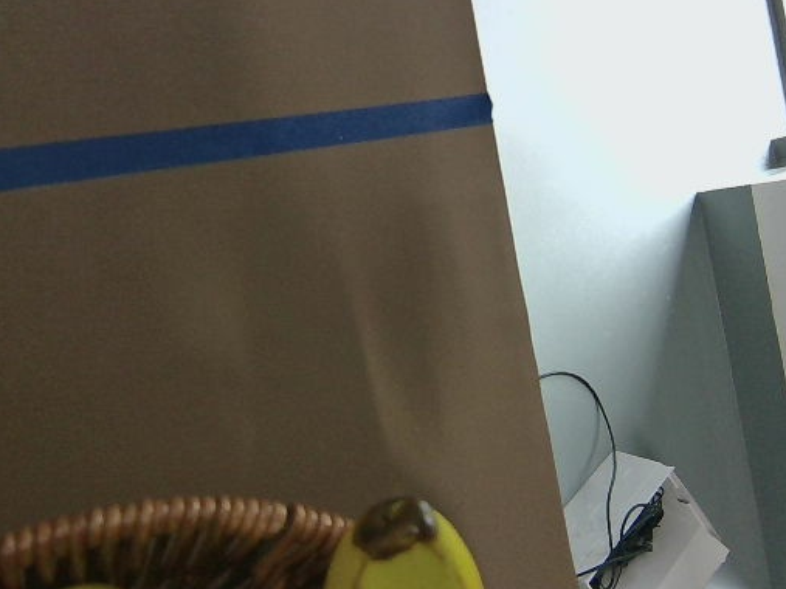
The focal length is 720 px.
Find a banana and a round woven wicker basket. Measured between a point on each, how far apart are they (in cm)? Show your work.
Banana: at (403, 580), depth ≈ 13.7 cm
Round woven wicker basket: at (237, 561), depth ≈ 15.9 cm
Gap in the image plane ≈ 3.6 cm
Depth gap = 15.9 − 13.7 = 2.2 cm
Distance = √(gap in the image plane² + depth gap²) = √(3.6² + 2.2²) = 4.2 cm
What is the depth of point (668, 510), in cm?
110.8
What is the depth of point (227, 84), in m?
0.20
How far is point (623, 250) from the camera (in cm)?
119.5
